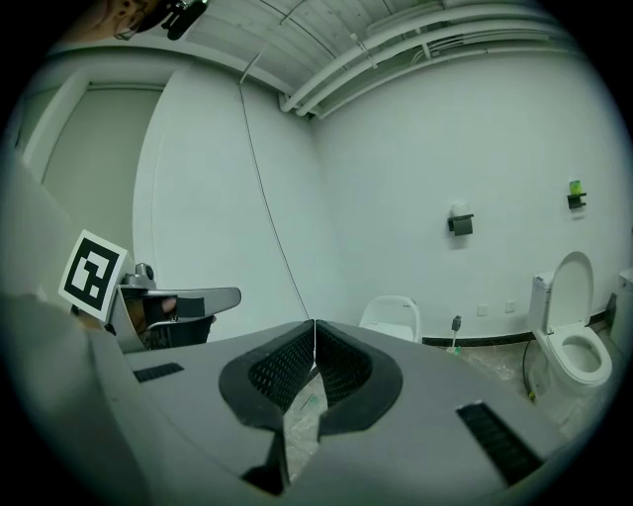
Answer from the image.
Depth to the spot at pixel (x=195, y=182), please. Answer in a sentence.
The spot at pixel (x=195, y=182) is at a depth of 2.1 ft.

Estimate how far from the lens the spot at pixel (x=383, y=296) is. Answer in a sentence.
The camera sees the spot at pixel (x=383, y=296) at a depth of 3.4 ft.

Tell me the distance from the viewpoint to the spot at pixel (x=348, y=193). Answer in a sentence.
The distance from the camera to the spot at pixel (x=348, y=193) is 4.7 ft.

